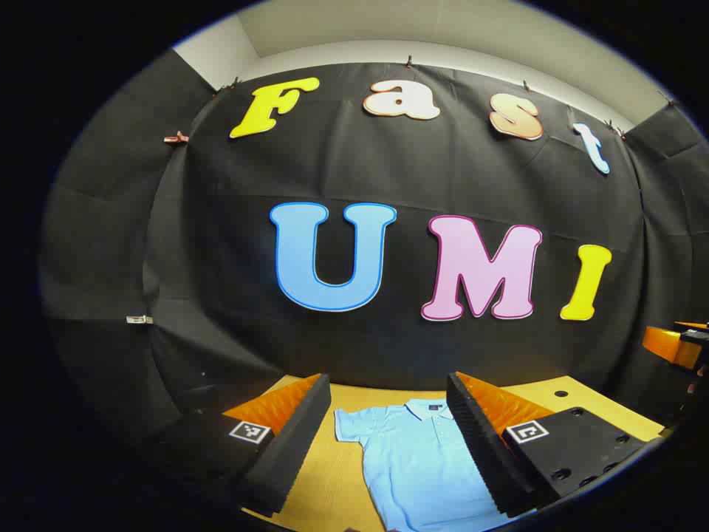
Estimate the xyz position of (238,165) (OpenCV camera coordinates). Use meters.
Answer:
(-0.407, -0.379, 0.666)

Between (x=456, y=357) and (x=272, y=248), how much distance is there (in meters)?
0.624

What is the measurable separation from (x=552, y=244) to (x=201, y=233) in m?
1.117

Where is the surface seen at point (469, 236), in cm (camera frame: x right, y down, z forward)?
(29.8, -8.9, 56.2)

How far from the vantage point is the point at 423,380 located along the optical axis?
62.0cm

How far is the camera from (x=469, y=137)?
23.06 inches

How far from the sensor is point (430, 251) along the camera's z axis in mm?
575

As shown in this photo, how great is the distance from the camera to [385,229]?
0.591 m

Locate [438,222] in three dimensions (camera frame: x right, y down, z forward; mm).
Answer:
(214, -131, 574)

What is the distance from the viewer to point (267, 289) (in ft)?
2.074

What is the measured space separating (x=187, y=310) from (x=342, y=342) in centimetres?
51.9

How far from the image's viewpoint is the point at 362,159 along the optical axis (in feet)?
2.016

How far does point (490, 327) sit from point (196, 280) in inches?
36.03

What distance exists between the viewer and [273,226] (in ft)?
2.063

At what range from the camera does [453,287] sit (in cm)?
56.5

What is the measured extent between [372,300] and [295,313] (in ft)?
0.725

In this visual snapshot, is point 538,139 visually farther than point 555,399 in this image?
Yes

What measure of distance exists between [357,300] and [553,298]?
1.961 feet

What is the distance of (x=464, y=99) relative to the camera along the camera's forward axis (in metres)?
0.604

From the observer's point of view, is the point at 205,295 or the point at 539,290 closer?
the point at 539,290
